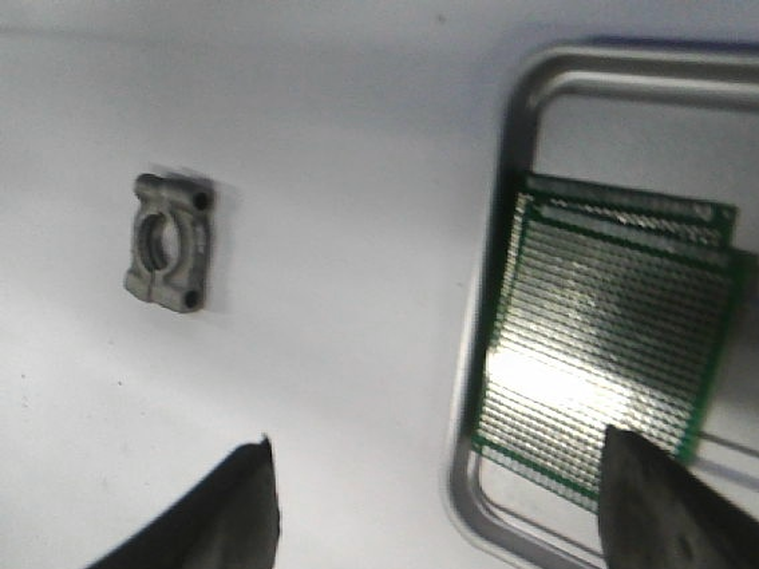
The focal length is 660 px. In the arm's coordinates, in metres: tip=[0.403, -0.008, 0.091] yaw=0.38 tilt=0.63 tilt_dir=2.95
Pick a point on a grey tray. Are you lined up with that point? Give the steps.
Grey tray: at (747, 130)
Spot straight below the gripper: (590, 407)
Gap right in the picture ≈ 0.040 m
Gap up in the picture ≈ 0.070 m
Picture right, in the arm's axes = (cos(yaw), sin(yaw)) = (cos(0.38), sin(0.38)) = (0.929, 0.371)
Picture up, in the arm's axes = (-sin(yaw), cos(yaw)) = (-0.371, 0.929)
Move = gap right × picture right + gap up × picture up = 0.040 × (0.929, 0.371) + 0.070 × (-0.371, 0.929) = (0.011, 0.080) m
Target = tip + move = (0.403, -0.008) + (0.011, 0.080) = (0.414, 0.072) m
Distance to move = √(0.011² + 0.080²) = 0.081 m
Lined up (within 0.02 m)? 0.081 ≥ 0.02, so no
